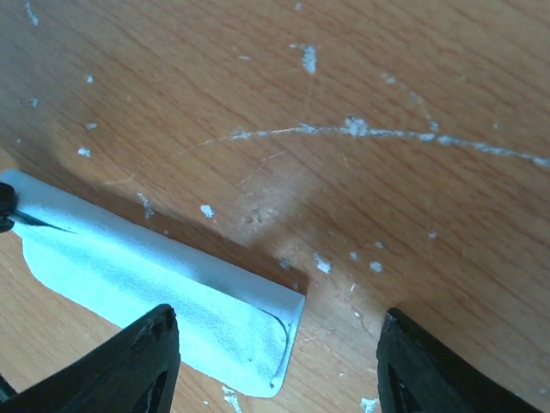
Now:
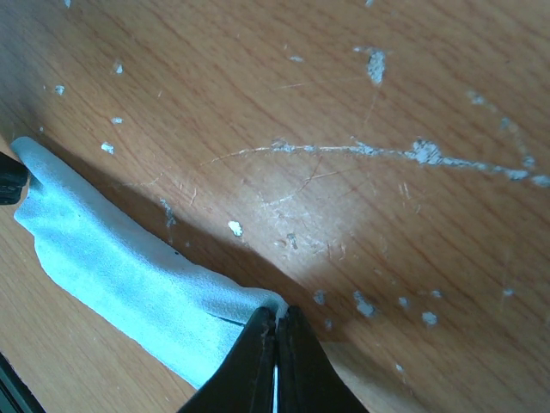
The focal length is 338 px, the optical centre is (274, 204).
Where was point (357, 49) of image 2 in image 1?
[292, 46]
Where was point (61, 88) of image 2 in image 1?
[35, 100]
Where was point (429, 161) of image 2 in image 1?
[359, 133]
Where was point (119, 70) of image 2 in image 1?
[90, 80]
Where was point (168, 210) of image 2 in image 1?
[145, 203]
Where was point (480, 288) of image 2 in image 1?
[412, 235]
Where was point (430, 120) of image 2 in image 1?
[356, 99]
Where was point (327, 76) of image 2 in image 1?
[271, 70]
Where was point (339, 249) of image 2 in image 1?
[297, 218]
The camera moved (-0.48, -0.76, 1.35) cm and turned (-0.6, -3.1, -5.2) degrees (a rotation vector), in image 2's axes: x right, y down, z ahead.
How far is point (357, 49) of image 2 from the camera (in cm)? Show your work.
Same point in image 1: (292, 46)
Lens distortion: small
With the camera's turn undone = (292, 46) rotated by (0.6, 3.1, 5.2) degrees = (325, 44)
Parallax in x = 325 − 357 = -32 px
Pixels from centre = 325 − 274 = 51 px
Depth = (focal length × move right − pixels from centre × move ahead) ÷ parallax = (338 × (-0.48) − 51 × 1.35) ÷ (-32) = (-162.24 − 68.85) ÷ (-32) = -231.09 ÷ (-32) = 7.2 cm
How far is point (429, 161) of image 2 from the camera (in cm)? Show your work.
Same point in image 1: (359, 133)
Lens distortion: small
With the camera's turn undone = (359, 133) rotated by (0.6, 3.1, 5.2) degrees = (385, 137)
Parallax in x = 385 − 429 = -44 px
Pixels from centre = 385 − 274 = 111 px
Depth = (focal length × move right − pixels from centre × move ahead) ÷ parallax = (338 × (-0.48) − 111 × 1.35) ÷ (-44) = (-162.24 − 149.85) ÷ (-44) = -312.09 ÷ (-44) = 7.1 cm
